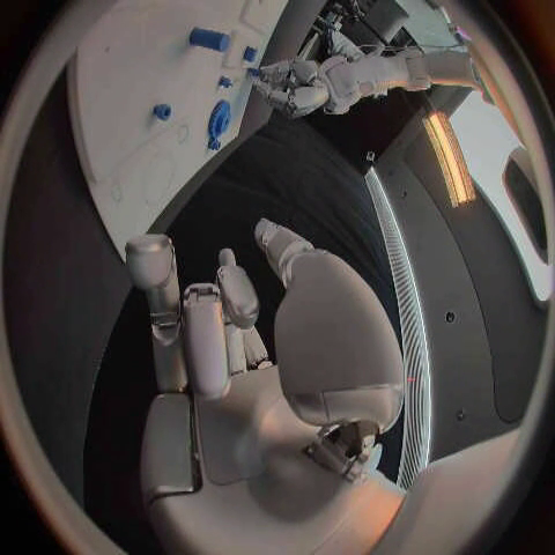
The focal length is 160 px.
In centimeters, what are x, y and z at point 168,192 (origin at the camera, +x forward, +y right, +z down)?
(20.5, -17.0, -11.0)

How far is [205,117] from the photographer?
0.633 ft

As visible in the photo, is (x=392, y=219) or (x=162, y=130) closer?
(x=162, y=130)

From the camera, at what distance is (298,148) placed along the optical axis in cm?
146.2

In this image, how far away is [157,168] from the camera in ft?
0.503

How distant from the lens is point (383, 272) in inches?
53.88

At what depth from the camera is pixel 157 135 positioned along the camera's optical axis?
122 mm

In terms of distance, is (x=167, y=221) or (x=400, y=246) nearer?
(x=167, y=221)

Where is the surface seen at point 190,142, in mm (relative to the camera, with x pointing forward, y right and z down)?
(194, -133, -173)

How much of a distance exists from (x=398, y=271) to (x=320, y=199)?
42.27 inches

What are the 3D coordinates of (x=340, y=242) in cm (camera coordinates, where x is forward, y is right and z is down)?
(114.3, 52.4, -21.9)

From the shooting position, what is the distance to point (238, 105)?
27.6 cm

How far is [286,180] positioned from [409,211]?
1.648 m

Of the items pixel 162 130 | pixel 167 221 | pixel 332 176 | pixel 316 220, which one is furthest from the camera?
pixel 332 176

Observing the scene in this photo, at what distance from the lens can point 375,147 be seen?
2.152 metres

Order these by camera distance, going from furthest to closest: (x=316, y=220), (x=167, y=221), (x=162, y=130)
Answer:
(x=316, y=220) > (x=167, y=221) > (x=162, y=130)

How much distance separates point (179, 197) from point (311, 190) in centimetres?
118.0

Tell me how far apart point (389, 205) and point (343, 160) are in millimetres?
960

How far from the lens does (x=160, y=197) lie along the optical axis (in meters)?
0.189

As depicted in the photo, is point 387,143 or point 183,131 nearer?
point 183,131

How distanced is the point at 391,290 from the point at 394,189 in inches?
54.01

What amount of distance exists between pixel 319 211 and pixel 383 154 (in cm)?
243.4

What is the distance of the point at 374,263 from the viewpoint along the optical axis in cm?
132.5
